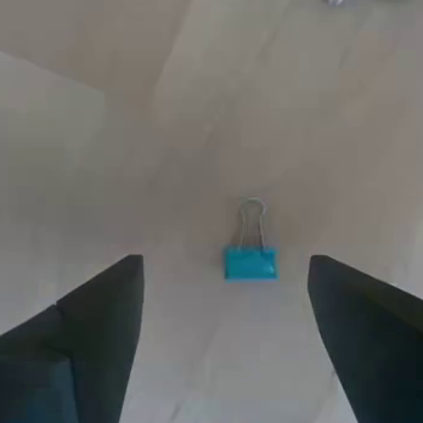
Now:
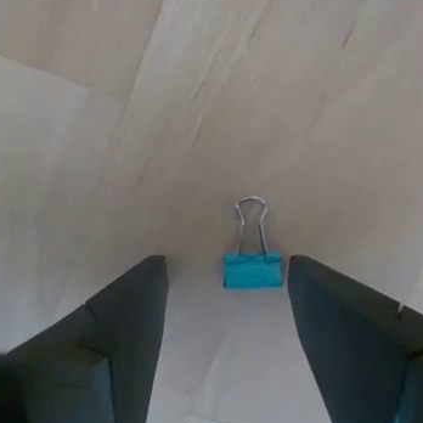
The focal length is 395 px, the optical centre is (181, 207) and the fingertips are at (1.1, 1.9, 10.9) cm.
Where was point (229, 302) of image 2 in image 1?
[229, 290]
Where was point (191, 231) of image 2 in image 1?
[194, 228]
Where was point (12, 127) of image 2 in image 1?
[38, 130]
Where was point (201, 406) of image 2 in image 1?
[196, 382]
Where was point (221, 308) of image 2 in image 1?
[222, 295]
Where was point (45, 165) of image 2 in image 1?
[66, 166]
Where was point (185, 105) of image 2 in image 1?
[193, 116]
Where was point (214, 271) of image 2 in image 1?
[215, 263]
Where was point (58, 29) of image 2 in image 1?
[83, 45]
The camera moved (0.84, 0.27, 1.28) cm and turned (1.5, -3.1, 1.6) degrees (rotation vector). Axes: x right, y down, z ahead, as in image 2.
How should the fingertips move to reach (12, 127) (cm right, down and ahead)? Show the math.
In image 1: (38, 130)
Lens distortion: small
Without the rotation = (38, 130) rotated by (-1.5, 3.1, -1.6) degrees = (60, 146)
Parallax in x = 60 - 12 = 48 px
Pixels from centre = 60 - 181 = -121 px
Depth = (focal length * move right - pixels from centre * move ahead) / parallax = (395 * 0.84 - (-121) * 1.28) / 48 = (331.8 - (-154.88)) / 48 = 486.68 / 48 = 10.1 cm
Right of the camera = (x - centre x) * depth / focal length = (12 - 181) * 10.1 / 395 = -4.3 cm
Down from the camera = (y - centre y) * depth / focal length = (127 - 207) * 10.1 / 395 = -2.0 cm
Offset = (right, down, depth) - fingertips = (-4.3, -2.0, 10.1) - (1.1, 1.9, 10.9) = (-5.4, -3.9, -0.8) cm
Would the fingertips close on that exact spot? no
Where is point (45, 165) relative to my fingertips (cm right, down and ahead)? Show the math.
In image 1: (66, 166)
Lens distortion: small
Without the rotation = (66, 166) rotated by (-1.5, 3.1, -1.6) degrees = (88, 180)
Parallax in x = 88 - 45 = 43 px
Pixels from centre = 88 - 181 = -93 px
Depth = (focal length * move right - pixels from centre * move ahead) / parallax = (395 * 0.84 - (-93) * 1.28) / 43 = (331.8 - (-119.04)) / 43 = 450.84 / 43 = 10.5 cm
Right of the camera = (x - centre x) * depth / focal length = (45 - 181) * 10.5 / 395 = -3.6 cm
Down from the camera = (y - centre y) * depth / focal length = (165 - 207) * 10.5 / 395 = -1.1 cm
Offset = (right, down, depth) - fingertips = (-3.6, -1.1, 10.5) - (1.1, 1.9, 10.9) = (-4.7, -3.0, -0.4) cm
Would the fingertips close on that exact spot? no
